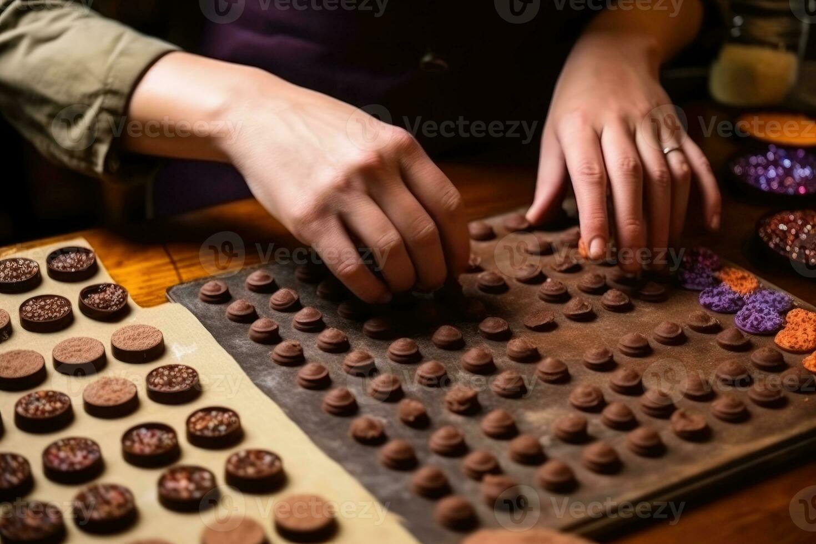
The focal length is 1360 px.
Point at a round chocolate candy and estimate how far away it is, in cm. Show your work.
Pixel: (72, 460)
Edges: (43, 462), (101, 458)
Apparent size = √((101 - 43)² + (462 - 458)²) = 58 px
Physical size ≈ 3.0 cm
Depth = focal length × physical size / apparent size = 1360 × 3.0 / 58 = 70.3 cm
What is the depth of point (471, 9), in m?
1.032
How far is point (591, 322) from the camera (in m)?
0.846
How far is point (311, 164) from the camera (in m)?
0.822
